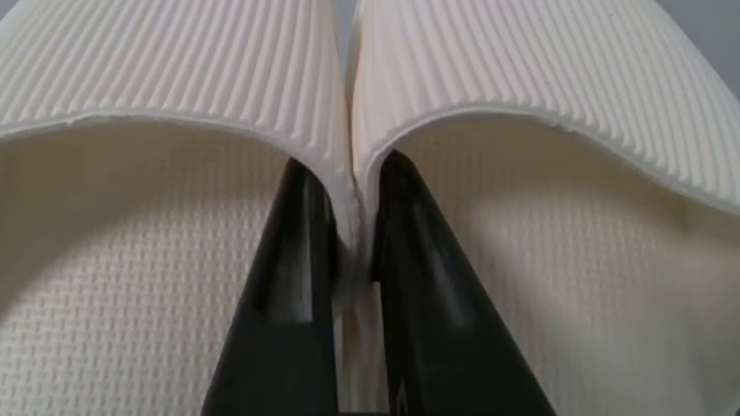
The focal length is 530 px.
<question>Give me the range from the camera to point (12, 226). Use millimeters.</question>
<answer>118 mm.</answer>
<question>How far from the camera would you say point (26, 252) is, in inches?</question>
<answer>4.6 in.</answer>
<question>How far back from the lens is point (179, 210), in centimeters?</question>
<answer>12.1 cm.</answer>
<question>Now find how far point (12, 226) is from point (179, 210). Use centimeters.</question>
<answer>4.2 cm.</answer>
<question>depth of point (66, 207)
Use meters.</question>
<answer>0.118 m.</answer>
